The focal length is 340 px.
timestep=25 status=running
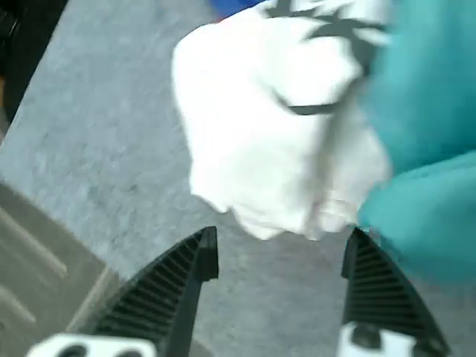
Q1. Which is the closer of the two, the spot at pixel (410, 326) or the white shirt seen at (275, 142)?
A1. The spot at pixel (410, 326).

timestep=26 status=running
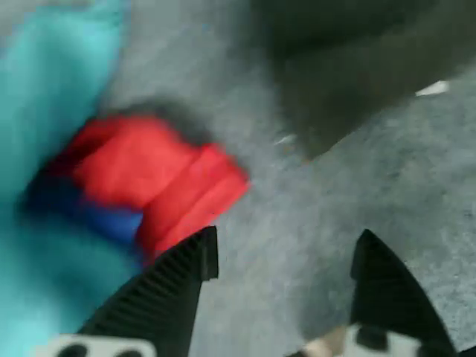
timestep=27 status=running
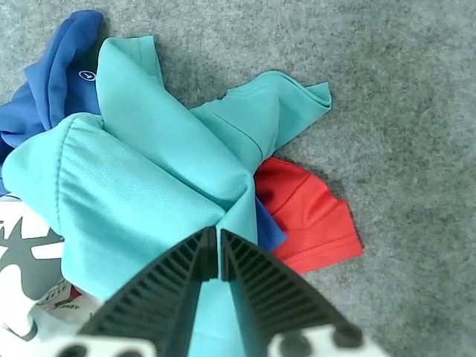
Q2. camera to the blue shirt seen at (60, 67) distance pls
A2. ~0.224 m.

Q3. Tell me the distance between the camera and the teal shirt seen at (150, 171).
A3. ~0.163 m.

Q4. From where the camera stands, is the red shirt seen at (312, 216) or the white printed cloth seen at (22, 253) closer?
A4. The white printed cloth.

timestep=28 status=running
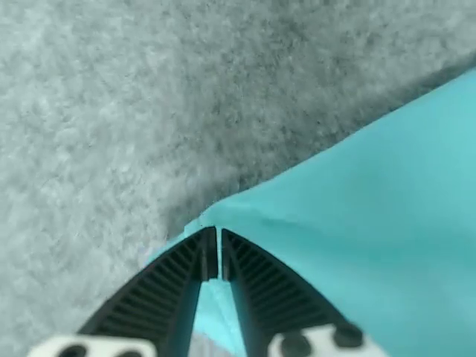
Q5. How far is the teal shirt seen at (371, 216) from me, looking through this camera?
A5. ~0.145 m.

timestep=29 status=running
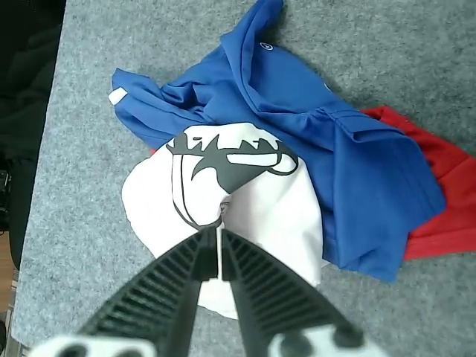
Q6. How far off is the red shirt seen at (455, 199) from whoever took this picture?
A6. ~0.245 m.

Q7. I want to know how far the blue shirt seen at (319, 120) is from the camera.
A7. ~0.247 m.

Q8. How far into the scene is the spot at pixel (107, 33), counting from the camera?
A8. ~0.385 m.

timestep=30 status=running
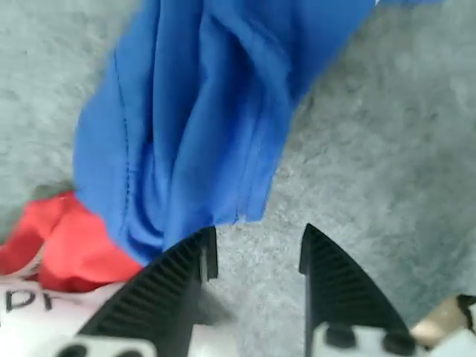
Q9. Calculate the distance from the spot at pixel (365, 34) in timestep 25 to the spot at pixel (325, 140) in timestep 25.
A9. ~0.063 m.

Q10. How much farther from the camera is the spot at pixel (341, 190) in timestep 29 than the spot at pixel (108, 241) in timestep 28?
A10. 0.070 m.

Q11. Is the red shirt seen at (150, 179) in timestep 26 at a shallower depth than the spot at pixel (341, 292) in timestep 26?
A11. Yes.

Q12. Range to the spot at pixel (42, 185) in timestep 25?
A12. ~0.339 m.

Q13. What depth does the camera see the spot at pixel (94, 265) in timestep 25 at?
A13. ~1.214 m.

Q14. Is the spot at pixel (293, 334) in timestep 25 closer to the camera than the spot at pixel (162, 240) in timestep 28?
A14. No.

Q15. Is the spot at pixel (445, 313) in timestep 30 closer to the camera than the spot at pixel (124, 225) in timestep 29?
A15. Yes.

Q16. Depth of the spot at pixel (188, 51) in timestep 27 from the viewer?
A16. ~0.262 m.

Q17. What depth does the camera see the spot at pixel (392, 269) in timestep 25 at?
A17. ~0.103 m.

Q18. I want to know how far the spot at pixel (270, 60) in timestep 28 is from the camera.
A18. ~0.146 m.

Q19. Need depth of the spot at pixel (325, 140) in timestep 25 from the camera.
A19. ~0.199 m.

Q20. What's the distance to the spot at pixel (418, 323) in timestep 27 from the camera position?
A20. ~0.258 m.

